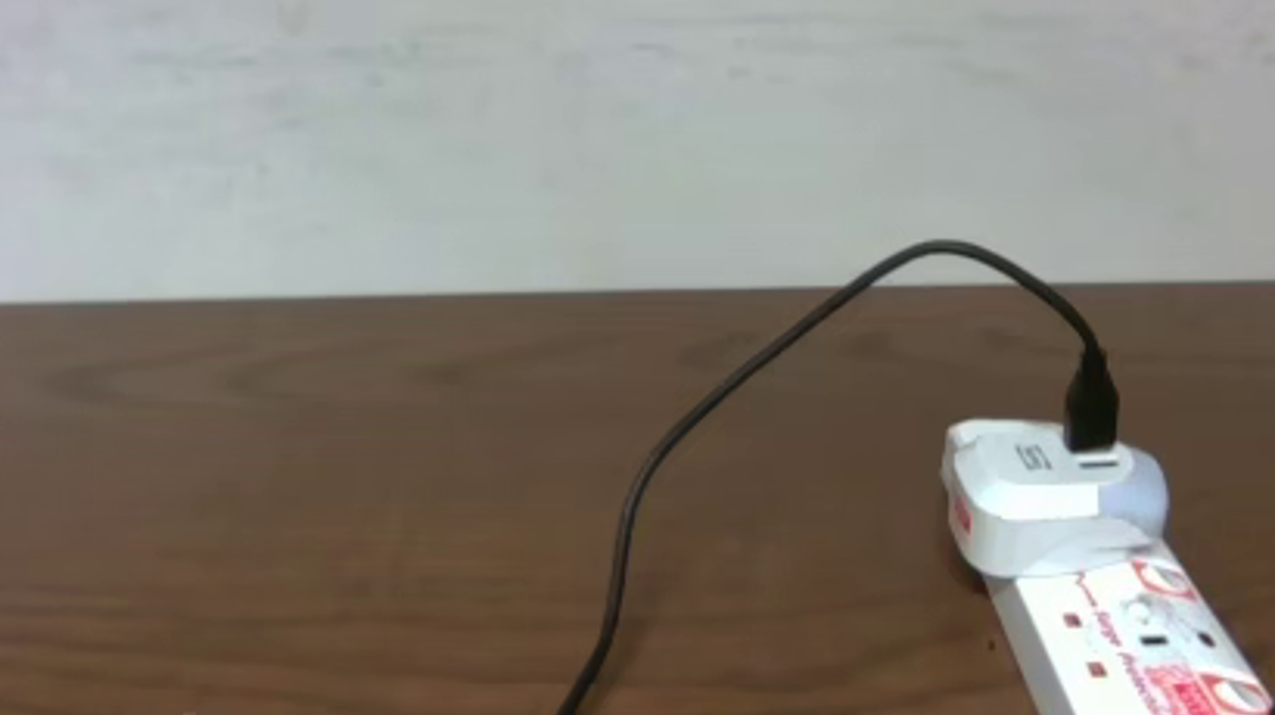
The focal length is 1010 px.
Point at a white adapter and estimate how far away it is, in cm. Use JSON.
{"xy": [1149, 694], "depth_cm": 29.7}
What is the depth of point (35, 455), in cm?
46.9
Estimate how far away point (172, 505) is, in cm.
43.3
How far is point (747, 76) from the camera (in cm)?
55.9
